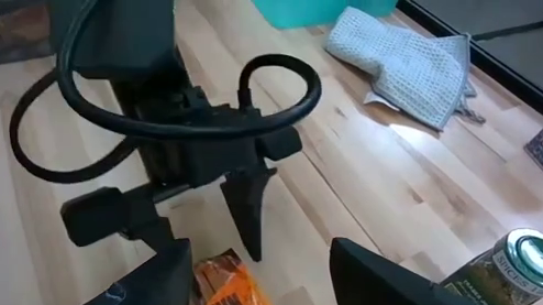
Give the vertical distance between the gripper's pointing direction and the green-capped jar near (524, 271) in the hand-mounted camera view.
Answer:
down by 6.8cm
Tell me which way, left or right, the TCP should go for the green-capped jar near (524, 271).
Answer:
right
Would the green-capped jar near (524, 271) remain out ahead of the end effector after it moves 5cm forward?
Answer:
yes
